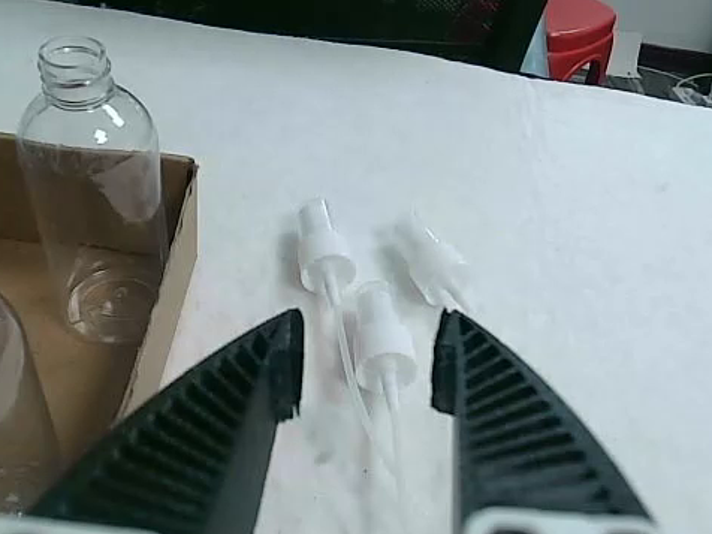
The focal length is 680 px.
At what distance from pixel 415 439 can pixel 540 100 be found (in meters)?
0.299

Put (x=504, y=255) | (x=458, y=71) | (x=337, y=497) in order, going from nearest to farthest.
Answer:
(x=337, y=497) < (x=504, y=255) < (x=458, y=71)

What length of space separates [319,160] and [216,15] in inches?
14.54

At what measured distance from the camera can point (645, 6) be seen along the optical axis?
5.971 ft

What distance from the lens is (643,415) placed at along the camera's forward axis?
11.52 inches

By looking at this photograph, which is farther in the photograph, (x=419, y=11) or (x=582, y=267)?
(x=419, y=11)

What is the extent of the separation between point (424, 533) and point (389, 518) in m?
0.012

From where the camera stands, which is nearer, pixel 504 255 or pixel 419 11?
pixel 504 255

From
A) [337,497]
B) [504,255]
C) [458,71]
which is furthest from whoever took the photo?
[458,71]

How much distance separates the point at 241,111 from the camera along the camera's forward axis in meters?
0.411

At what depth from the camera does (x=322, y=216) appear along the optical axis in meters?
0.332

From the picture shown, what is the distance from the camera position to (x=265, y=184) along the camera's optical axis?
1.195 ft

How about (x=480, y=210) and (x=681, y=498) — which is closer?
(x=681, y=498)

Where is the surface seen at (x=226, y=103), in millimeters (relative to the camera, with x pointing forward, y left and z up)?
(414, 81, 102)

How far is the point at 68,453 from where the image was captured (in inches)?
9.57

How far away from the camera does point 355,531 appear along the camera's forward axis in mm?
238

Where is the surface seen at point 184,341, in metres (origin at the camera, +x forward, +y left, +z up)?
(0.281, 0.071, -0.031)

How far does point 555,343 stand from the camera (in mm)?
314

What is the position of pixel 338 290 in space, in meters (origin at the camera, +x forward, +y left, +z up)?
(0.315, 0.008, -0.011)

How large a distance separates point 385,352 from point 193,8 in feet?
1.735

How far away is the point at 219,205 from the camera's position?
13.57 inches

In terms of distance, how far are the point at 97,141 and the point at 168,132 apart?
0.181 meters

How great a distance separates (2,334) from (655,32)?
2014mm
